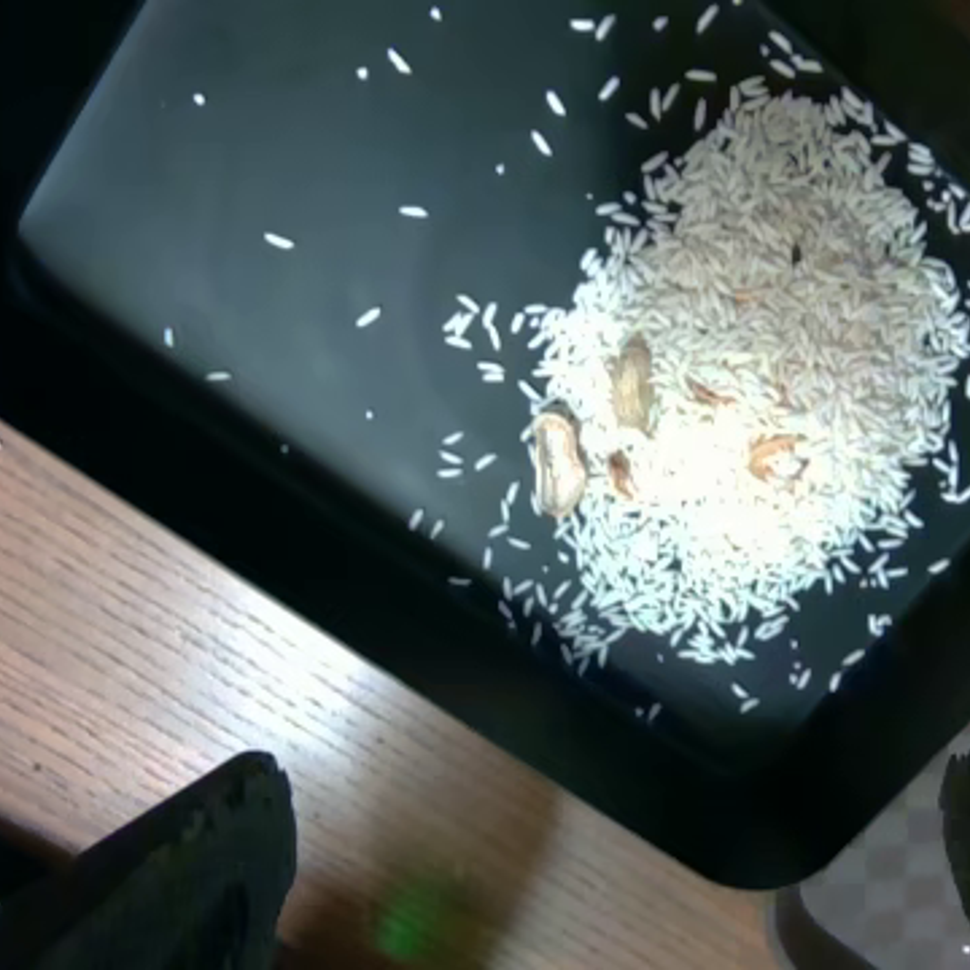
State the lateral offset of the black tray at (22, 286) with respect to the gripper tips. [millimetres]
Left by 147 millimetres

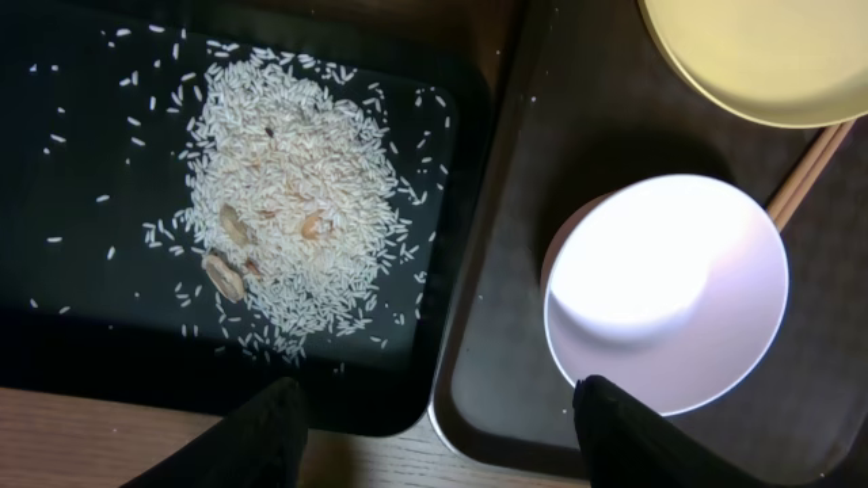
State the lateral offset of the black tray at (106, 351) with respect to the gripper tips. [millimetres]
Left by 179 millimetres

